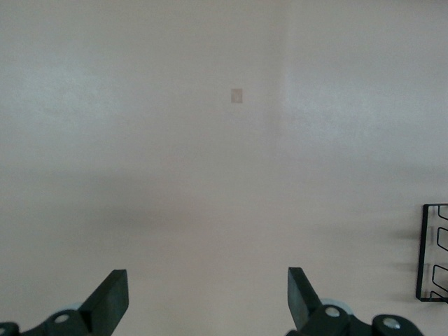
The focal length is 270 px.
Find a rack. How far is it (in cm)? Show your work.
Position in the image: (432, 274)
Endpoints: (431, 204), (431, 301)
Size in the image = 301 - 204 = 97 px
Real size ≈ 22.6 cm
Distance = focal length · real size / size in the image = 270 · 22.6 / 97 = 62.9 cm
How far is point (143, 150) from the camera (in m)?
0.577
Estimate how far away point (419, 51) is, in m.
0.559
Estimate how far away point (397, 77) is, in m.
0.565
